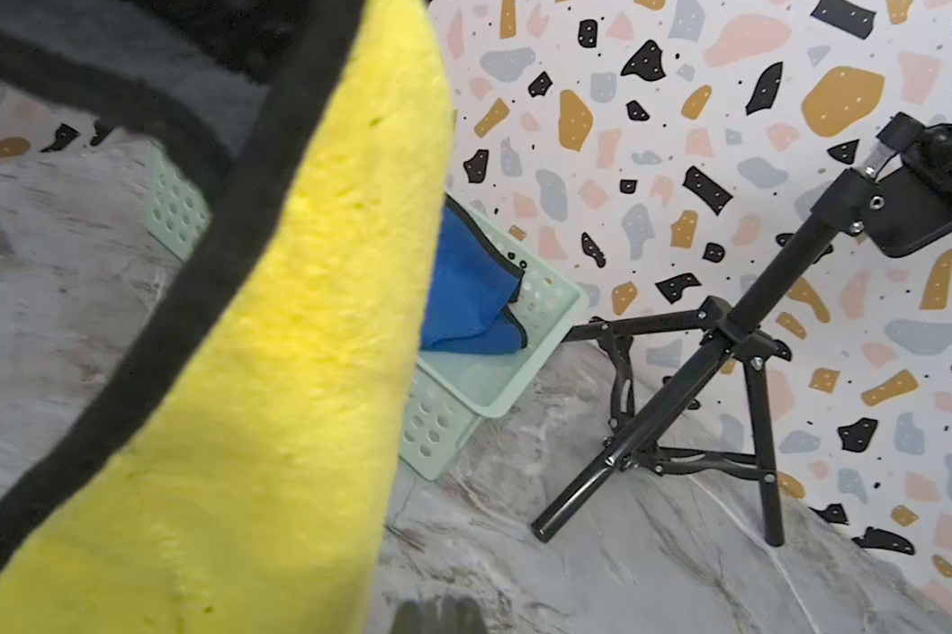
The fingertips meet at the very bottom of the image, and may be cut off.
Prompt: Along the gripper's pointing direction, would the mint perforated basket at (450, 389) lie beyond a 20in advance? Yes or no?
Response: no

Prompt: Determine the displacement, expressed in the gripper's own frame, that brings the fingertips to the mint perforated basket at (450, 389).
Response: 0.2in right, then 5.6in down, then 10.2in forward

